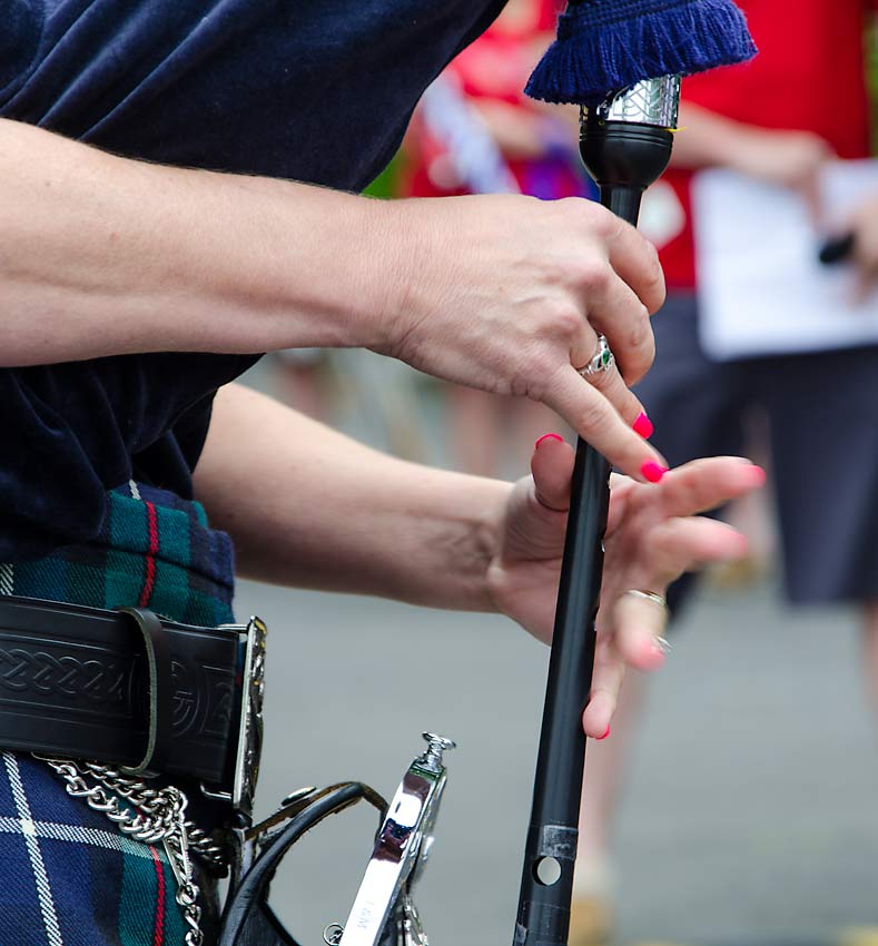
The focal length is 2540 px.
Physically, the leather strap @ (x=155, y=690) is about 2.4 in in length.
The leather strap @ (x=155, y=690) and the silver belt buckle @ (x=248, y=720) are 2.4 in apart.
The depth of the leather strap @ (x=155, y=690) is 37.8 in.
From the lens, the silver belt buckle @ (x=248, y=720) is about 39.7 in away.
